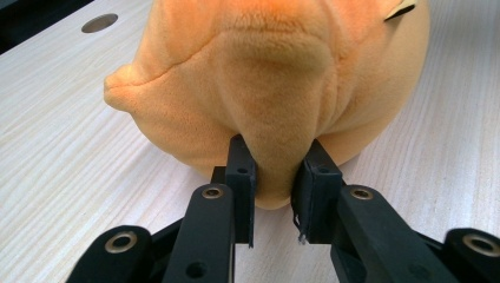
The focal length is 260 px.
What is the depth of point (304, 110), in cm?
7.4
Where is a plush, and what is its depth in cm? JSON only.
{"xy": [285, 72], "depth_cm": 8.0}
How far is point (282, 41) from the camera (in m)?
0.066
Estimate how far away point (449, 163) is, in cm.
13.7
